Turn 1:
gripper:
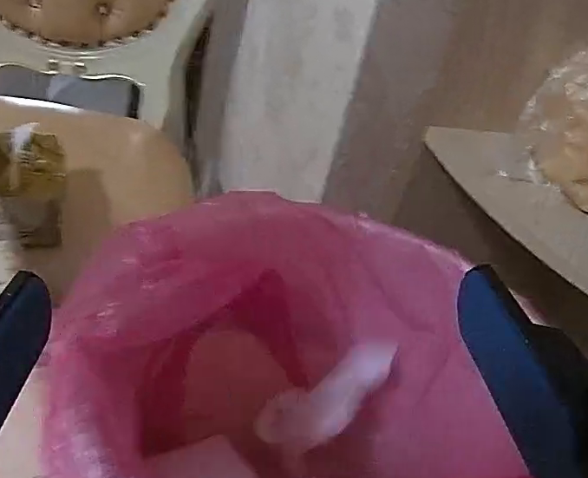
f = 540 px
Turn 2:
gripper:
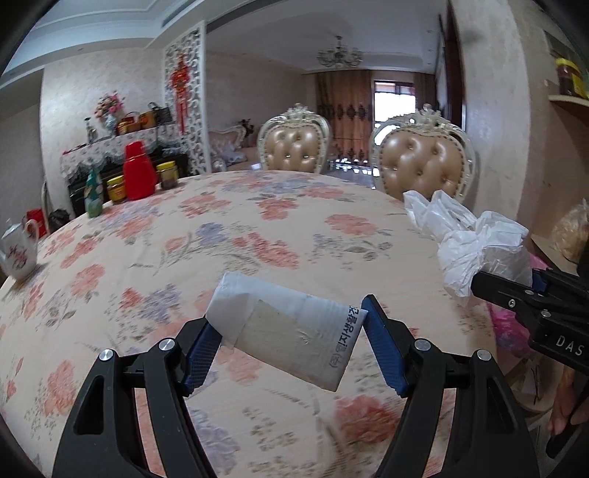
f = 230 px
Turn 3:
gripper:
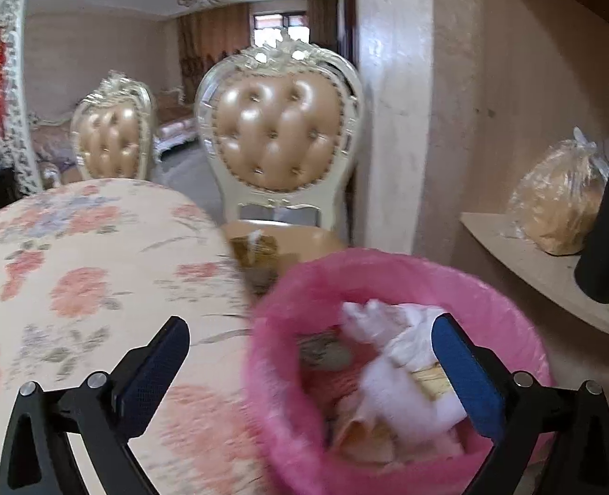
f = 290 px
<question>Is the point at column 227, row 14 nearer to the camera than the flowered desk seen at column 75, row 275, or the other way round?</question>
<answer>the flowered desk seen at column 75, row 275</answer>
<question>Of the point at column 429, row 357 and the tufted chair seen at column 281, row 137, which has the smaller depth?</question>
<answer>the point at column 429, row 357</answer>
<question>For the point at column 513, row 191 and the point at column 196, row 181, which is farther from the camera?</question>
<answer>the point at column 196, row 181</answer>
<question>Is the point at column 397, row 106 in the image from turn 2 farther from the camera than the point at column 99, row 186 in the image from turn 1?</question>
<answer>yes</answer>
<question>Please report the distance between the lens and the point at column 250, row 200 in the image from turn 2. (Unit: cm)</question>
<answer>61.3 cm</answer>
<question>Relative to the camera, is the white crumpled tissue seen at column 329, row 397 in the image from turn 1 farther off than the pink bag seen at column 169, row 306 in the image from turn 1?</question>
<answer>yes</answer>
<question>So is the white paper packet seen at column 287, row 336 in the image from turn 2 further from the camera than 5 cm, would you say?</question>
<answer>yes</answer>
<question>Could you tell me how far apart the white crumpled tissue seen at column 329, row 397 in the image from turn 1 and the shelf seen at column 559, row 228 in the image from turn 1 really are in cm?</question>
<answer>18.7 cm</answer>
